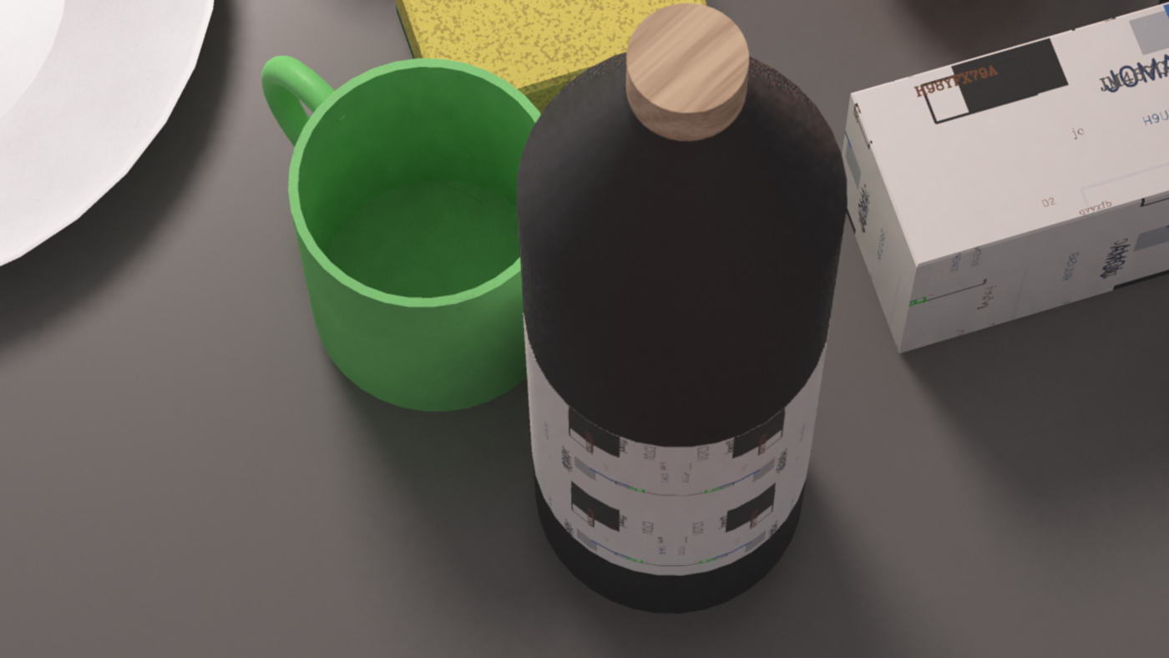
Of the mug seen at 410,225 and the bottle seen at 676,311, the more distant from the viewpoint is the mug.
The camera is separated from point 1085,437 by 1.140 m.
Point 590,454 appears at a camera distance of 1.003 m.
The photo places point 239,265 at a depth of 1.166 m.
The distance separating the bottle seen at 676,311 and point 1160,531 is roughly 0.292 m.
